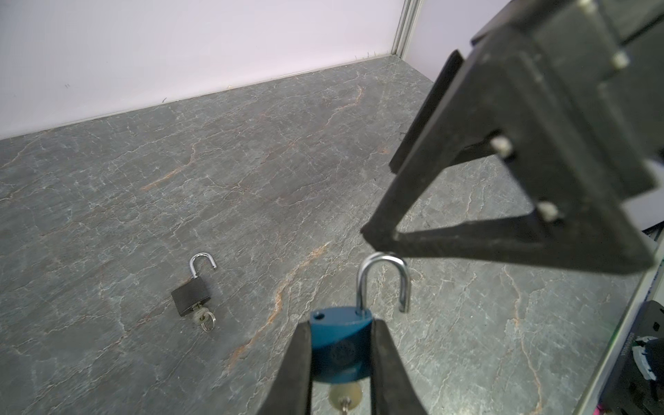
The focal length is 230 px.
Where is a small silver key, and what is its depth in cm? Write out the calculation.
Location: (346, 394)
Edges: (329, 401), (362, 396)
Span in the image = √((362 − 329)² + (401 − 396)²) = 33 px
Actual span ≈ 1.4 cm
Depth = focal length × actual span ÷ span in the image = 230 × 1.4 ÷ 33 = 9.8 cm
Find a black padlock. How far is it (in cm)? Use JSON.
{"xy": [190, 296], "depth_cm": 26.3}
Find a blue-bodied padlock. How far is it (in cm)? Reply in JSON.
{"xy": [339, 359], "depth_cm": 8.8}
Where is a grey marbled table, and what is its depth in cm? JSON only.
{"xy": [287, 162], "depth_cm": 41.2}
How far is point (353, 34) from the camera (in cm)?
63.8
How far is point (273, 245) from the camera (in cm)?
32.1
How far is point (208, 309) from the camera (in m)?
0.268
